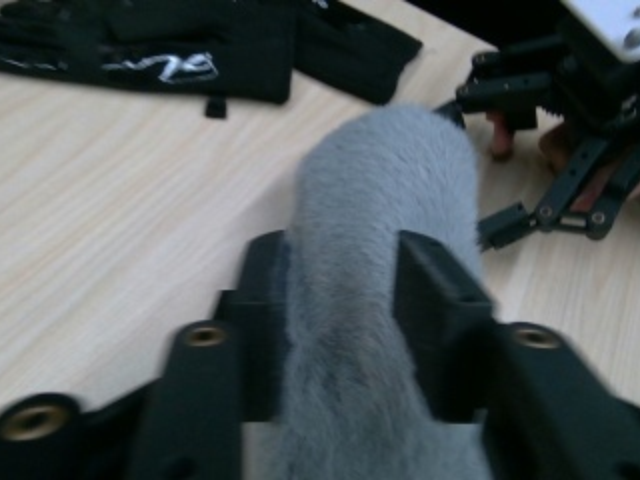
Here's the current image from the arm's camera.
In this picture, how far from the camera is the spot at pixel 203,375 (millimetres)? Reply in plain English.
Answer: The range from the camera to the spot at pixel 203,375 is 61 mm.
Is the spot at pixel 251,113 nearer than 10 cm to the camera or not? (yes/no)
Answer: no
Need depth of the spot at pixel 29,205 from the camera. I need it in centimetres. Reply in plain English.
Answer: The z-distance from the camera to the spot at pixel 29,205 is 20.9 cm.
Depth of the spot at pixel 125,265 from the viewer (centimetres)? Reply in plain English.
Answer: Relative to the camera, the spot at pixel 125,265 sits at a depth of 20.3 cm.
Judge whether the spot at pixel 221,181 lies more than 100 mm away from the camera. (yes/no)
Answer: yes
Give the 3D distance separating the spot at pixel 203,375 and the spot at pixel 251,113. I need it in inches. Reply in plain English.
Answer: distance from the spot at pixel 203,375 to the spot at pixel 251,113 is roughly 9.5 in
